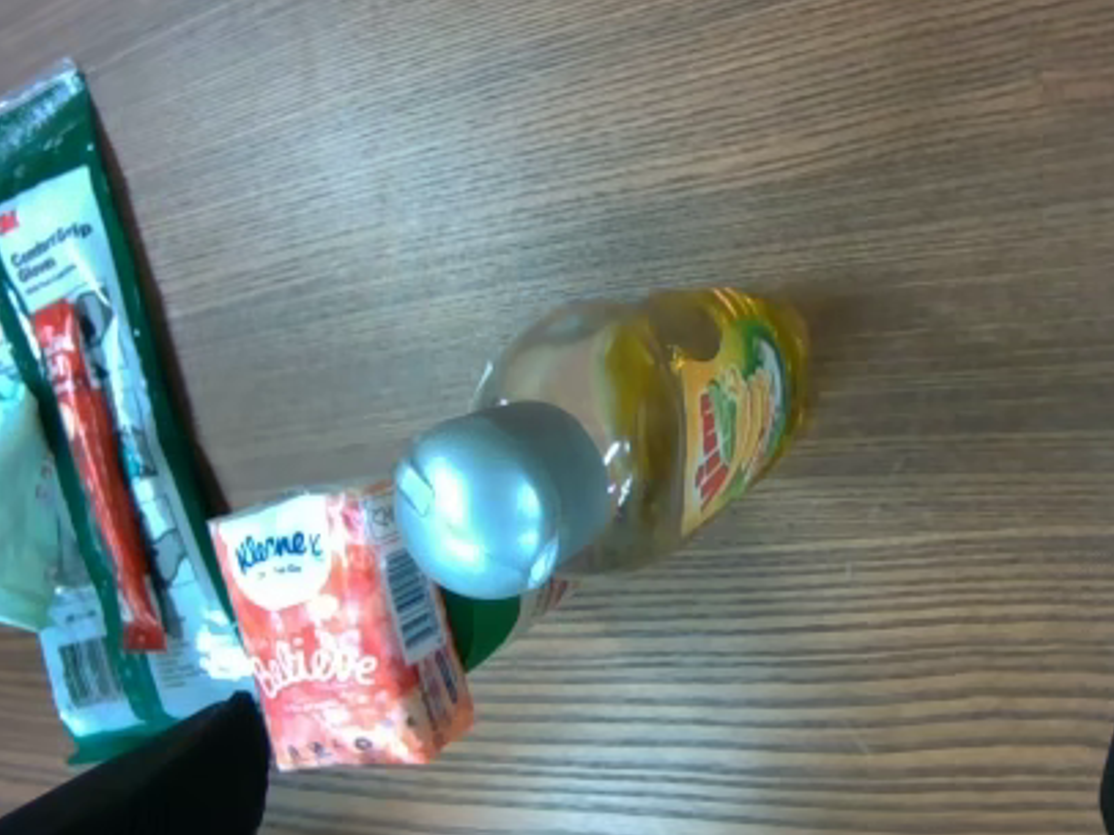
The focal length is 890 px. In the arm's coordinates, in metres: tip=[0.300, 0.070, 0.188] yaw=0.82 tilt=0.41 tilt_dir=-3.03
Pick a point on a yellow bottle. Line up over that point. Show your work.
Yellow bottle: pixel (641, 401)
Spot straight below the gripper: (882, 434)
Error right in the image ≈ -0.034 m
Error up in the image ≈ 0.026 m
Image right, in the arm's axes = (cos(yaw), sin(yaw)) = (cos(0.82), sin(0.82)) = (0.682, 0.731)
Image up, in the arm's axes = (-sin(yaw), cos(yaw)) = (-0.731, 0.682)
Move = error right × image right + error up × image up = -0.034 × (0.682, 0.731) + 0.026 × (-0.731, 0.682) = (-0.042, -0.007) m
Goal = tip + move = (0.300, 0.070) + (-0.042, -0.007) = (0.258, 0.063) m
Length of the move = √((-0.042)² + (-0.007)²) = 0.043 m
Lined up before the move (within 0.02 m)? 0.043 ≥ 0.02, so no
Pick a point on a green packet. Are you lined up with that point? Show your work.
Green packet: pixel (9, 203)
Spot straight below the gripper: (882, 434)
Error right in the image ≈ -0.372 m
Error up in the image ≈ 0.079 m
Image right, in the arm's axes = (cos(yaw), sin(yaw)) = (cos(0.82), sin(0.82)) = (0.682, 0.731)
Image up, in the arm's axes = (-sin(yaw), cos(yaw)) = (-0.731, 0.682)
Move = error right × image right + error up × image up = -0.372 × (0.682, 0.731) + 0.079 × (-0.731, 0.682) = (-0.311, -0.218) m
Goal = tip + move = (0.300, 0.070) + (-0.311, -0.218) = (-0.011, -0.148) m
Length of the move = √((-0.311)² + (-0.218)²) = 0.380 m
Lined up (within 0.02 m)? 0.380 ≥ 0.02, so no
